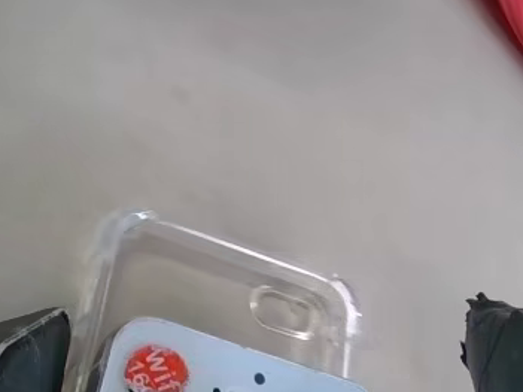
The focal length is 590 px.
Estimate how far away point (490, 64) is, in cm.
20.3
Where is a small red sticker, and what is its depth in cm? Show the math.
Location: (157, 374)
Edges: (125, 368), (185, 383)
Apparent span = √((185 − 125)² + (383 − 368)²) = 62 px
True span ≈ 1.1 cm
Distance from the camera = focal length × true span ÷ apparent span = 590 × 1.1 ÷ 62 = 10.5 cm
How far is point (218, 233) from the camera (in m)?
0.130
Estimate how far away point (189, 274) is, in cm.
12.4
